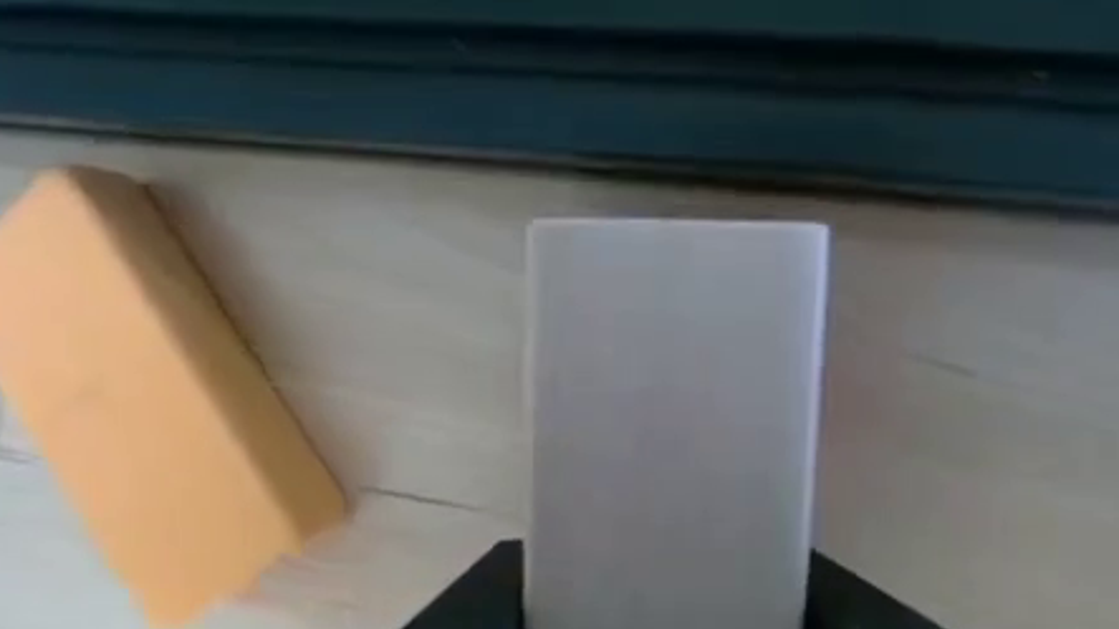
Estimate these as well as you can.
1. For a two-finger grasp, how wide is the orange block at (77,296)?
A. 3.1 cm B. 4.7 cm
A
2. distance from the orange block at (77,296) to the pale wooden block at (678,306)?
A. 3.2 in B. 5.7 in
A
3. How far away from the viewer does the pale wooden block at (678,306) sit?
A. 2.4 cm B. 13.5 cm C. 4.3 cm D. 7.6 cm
D
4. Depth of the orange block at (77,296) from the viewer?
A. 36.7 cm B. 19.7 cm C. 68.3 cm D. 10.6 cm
D
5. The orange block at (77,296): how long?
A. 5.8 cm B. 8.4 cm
A
